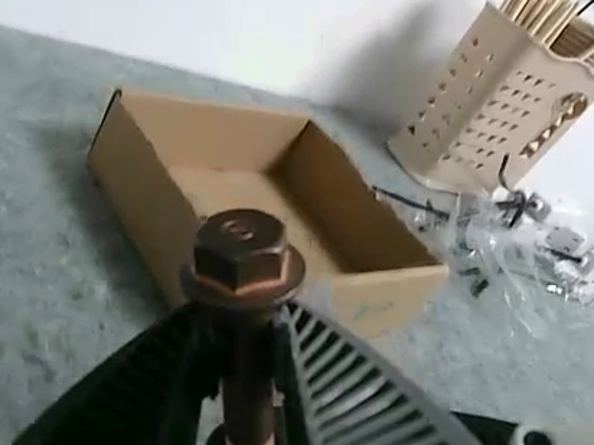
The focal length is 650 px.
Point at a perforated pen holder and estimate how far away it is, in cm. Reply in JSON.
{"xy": [503, 97], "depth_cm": 55.2}
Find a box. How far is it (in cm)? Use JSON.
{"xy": [280, 157], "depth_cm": 46.8}
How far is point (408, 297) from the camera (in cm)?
36.8
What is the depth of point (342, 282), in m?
0.307
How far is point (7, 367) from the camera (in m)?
0.247
